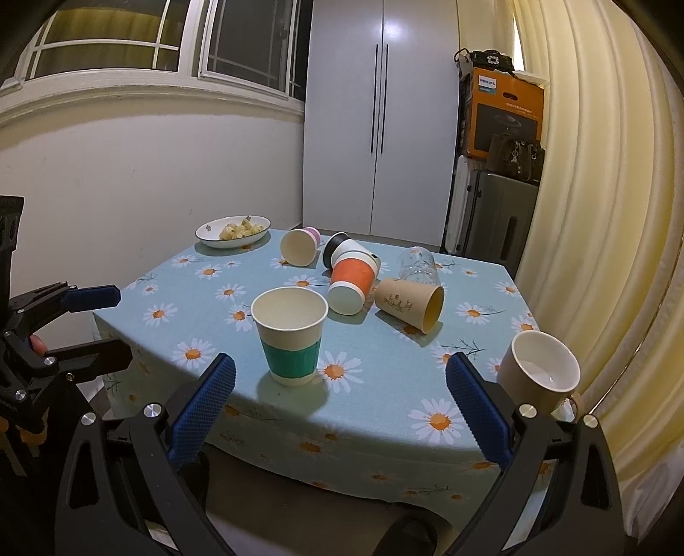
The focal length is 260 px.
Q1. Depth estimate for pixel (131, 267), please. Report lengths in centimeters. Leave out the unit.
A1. 64.6

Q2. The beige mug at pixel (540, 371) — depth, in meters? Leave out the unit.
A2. 0.237

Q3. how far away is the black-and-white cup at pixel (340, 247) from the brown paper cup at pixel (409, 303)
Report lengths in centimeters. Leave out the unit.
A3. 18.0

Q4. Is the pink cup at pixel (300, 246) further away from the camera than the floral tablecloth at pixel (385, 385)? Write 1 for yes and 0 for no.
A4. 1

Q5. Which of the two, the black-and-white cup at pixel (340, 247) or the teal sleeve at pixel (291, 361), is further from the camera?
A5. black-and-white cup

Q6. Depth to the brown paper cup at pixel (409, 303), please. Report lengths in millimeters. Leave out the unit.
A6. 342

